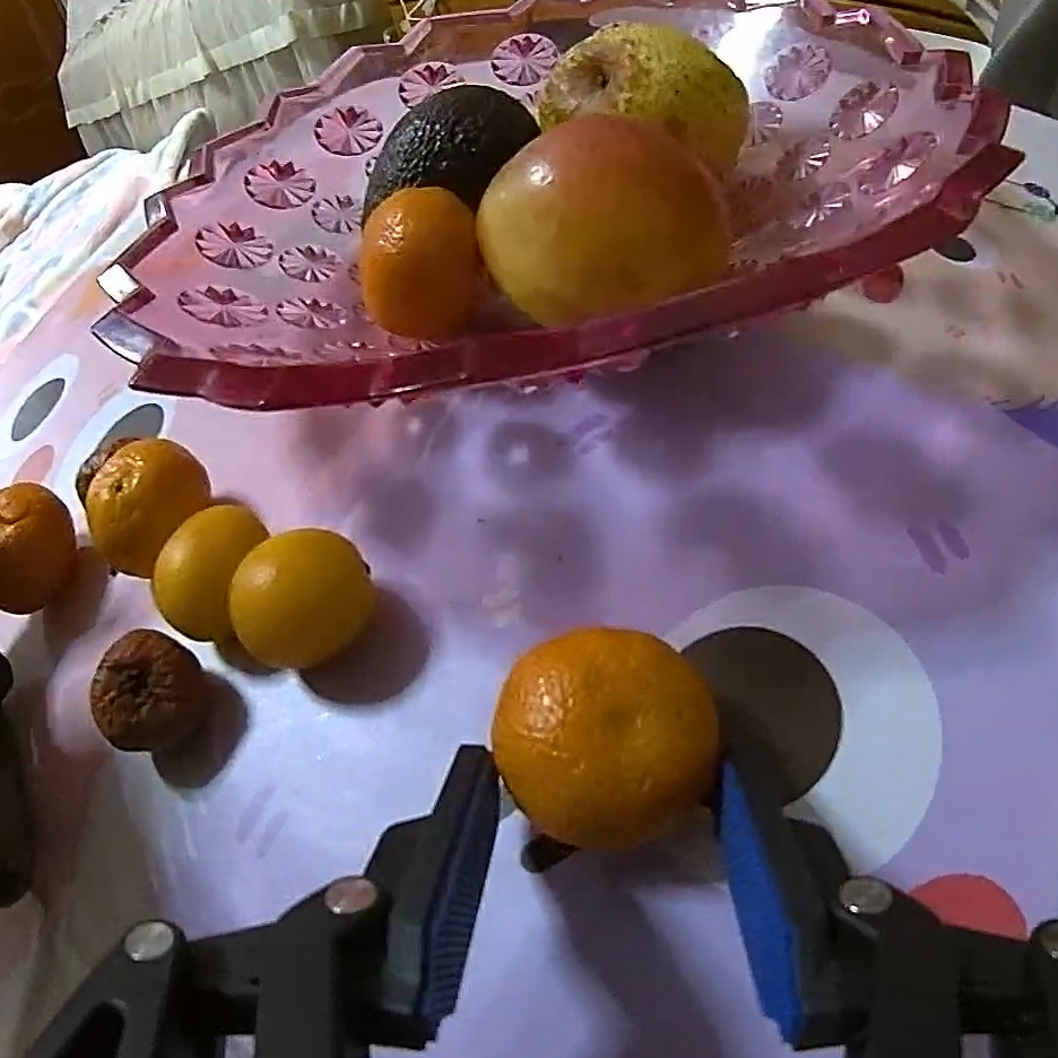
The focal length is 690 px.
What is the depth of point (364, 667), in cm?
15.9
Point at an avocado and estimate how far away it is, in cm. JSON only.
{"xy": [461, 135], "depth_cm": 18.9}
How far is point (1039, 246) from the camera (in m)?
0.20
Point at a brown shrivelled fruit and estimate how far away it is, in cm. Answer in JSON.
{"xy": [147, 695], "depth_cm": 14.0}
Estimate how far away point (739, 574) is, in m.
0.16
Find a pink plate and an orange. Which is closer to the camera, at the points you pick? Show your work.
Pink plate: at (875, 149), depth: about 17.4 cm
Orange: at (605, 736), depth: about 10.9 cm
Comparison: 10.9 < 17.4
Closer to the camera: orange
